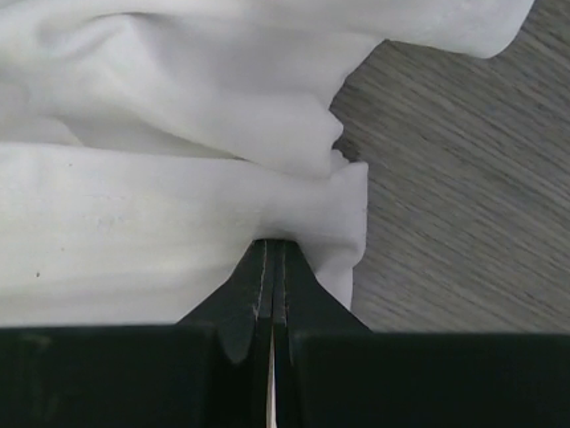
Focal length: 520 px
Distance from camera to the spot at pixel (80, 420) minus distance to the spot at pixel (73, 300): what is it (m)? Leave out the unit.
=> -0.125
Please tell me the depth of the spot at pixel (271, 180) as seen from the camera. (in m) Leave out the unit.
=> 0.138
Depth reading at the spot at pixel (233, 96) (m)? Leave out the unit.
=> 0.130
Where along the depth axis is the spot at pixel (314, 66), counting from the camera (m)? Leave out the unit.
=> 0.131
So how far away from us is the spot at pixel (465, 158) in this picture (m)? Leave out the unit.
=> 0.145
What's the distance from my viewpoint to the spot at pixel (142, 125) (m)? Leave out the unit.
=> 0.137
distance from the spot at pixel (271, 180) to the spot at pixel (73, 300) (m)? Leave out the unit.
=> 0.071
